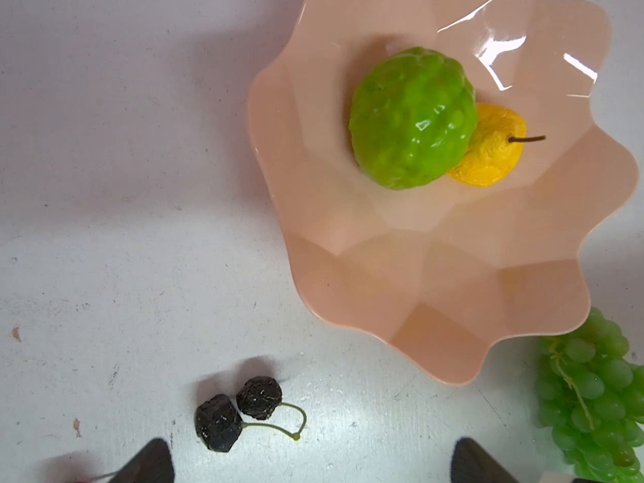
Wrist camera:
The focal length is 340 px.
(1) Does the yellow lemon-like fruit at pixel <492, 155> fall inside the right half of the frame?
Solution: yes
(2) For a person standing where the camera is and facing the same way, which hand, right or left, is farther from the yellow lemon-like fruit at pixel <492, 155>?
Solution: left
